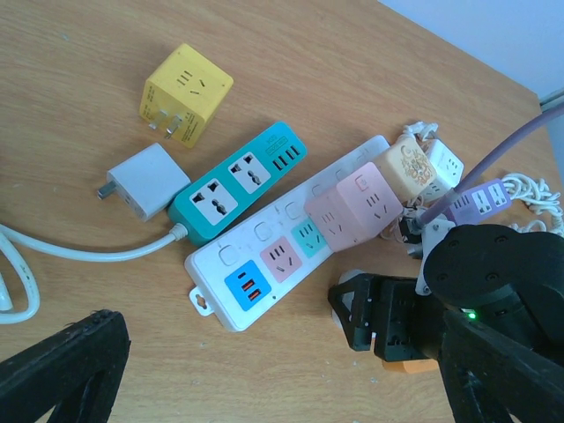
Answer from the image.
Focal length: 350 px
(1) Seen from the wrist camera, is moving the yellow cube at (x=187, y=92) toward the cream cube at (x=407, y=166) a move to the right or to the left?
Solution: right
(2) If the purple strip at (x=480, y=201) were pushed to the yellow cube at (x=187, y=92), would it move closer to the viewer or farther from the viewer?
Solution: closer
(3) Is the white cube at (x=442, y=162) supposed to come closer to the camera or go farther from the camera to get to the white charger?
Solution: closer
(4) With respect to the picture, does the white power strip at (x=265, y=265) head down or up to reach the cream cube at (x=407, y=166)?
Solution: up
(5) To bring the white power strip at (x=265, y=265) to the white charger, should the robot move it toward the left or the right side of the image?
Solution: left
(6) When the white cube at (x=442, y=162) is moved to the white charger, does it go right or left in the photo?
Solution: left
